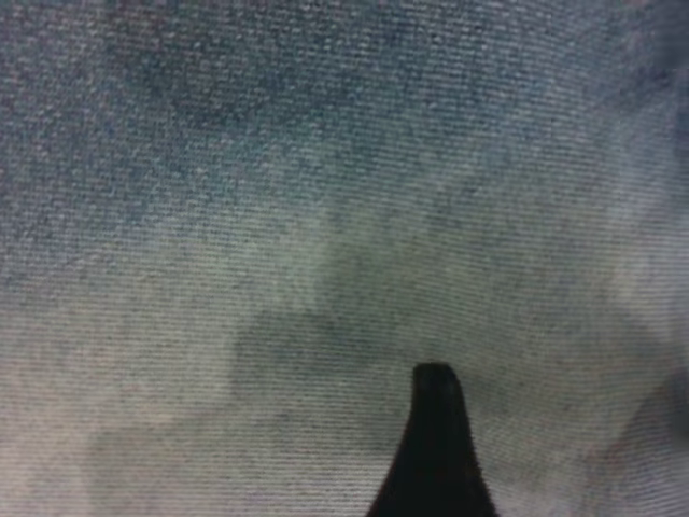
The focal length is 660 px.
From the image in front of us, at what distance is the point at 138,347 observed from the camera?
0.121 metres

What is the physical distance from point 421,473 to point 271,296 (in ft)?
0.155

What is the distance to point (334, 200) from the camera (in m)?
0.121

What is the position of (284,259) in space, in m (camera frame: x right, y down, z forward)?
(-0.012, -0.002, 0.121)

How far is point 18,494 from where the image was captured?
123mm

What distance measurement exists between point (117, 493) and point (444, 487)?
2.79 inches

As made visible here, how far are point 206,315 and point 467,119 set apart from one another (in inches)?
2.34

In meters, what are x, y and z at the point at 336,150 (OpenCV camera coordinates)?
(-0.003, -0.021, 0.119)

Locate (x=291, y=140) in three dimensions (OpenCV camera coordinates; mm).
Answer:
(-11, -23, 117)

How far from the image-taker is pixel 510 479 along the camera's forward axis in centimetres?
13.5

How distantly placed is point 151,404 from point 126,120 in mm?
52

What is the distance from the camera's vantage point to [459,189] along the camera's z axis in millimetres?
122

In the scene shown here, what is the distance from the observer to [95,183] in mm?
113

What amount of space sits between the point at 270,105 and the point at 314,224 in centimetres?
2.2

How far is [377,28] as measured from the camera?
113 mm

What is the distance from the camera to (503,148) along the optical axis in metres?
0.120

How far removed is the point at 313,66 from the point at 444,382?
0.059 metres

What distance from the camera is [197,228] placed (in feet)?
0.385
